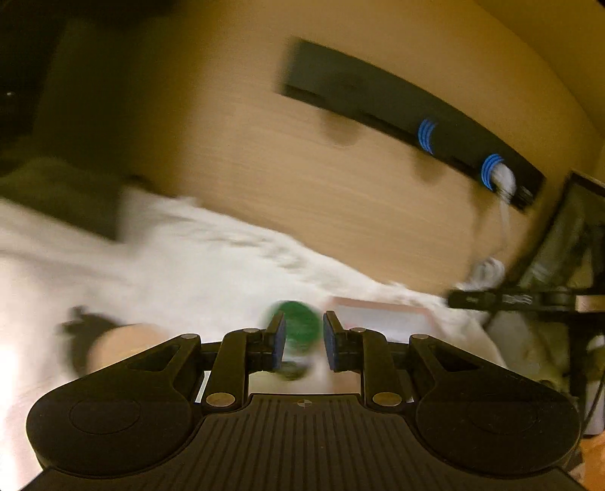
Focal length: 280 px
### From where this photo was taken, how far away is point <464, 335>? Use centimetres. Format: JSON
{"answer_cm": 42.7}

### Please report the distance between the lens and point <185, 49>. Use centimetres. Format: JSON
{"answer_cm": 27.9}

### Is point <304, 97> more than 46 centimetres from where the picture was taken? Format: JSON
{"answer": false}

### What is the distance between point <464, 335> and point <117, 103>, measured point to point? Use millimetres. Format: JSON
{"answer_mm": 641}

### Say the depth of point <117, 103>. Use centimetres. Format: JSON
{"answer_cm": 26.9}

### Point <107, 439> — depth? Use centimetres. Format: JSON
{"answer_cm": 3.9}

